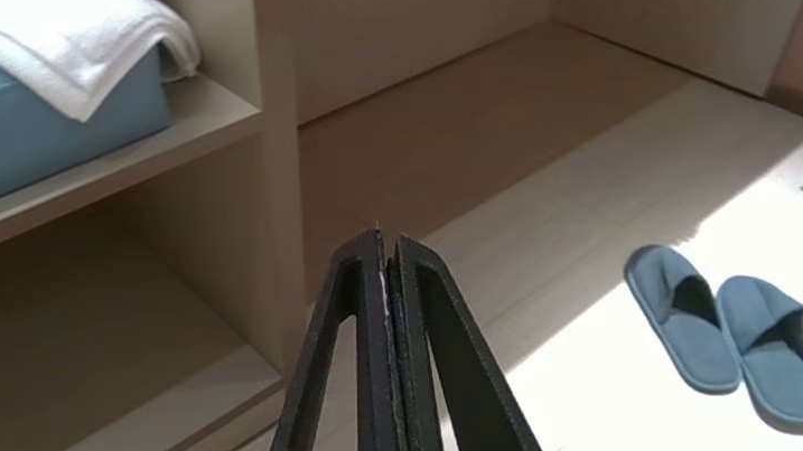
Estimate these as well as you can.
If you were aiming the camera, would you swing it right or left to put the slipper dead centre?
Right
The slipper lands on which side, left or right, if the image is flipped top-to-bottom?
Right
